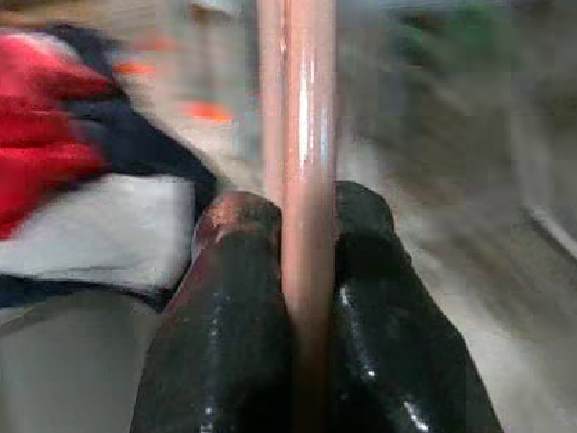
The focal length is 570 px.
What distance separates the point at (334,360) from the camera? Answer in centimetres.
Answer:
6.3 cm
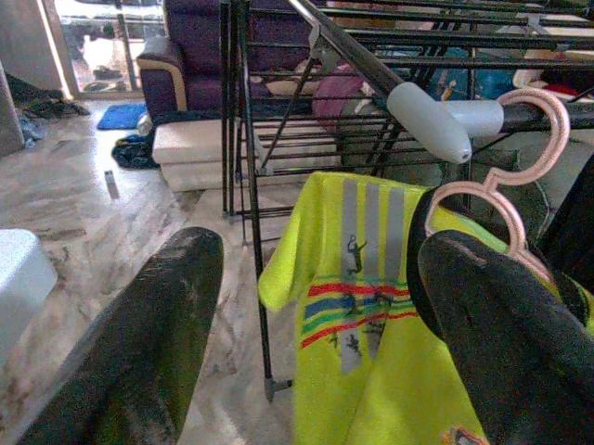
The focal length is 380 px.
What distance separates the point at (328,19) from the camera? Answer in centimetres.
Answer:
37.7 cm
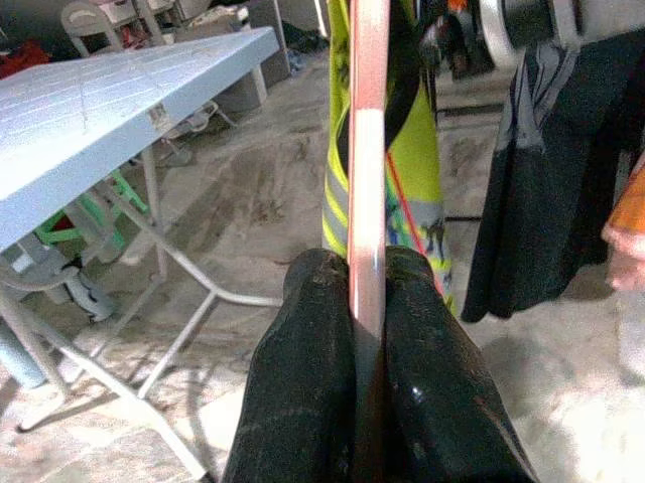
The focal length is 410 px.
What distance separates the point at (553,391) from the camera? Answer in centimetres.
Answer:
84.0 cm
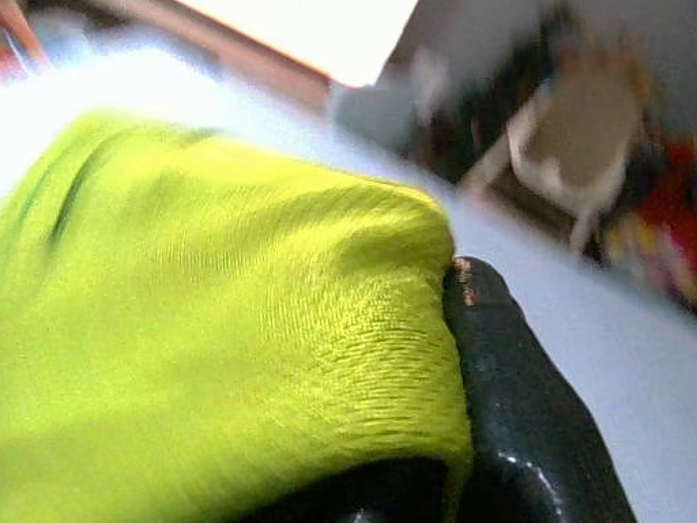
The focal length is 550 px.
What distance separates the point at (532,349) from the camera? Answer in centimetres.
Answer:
6.9 cm
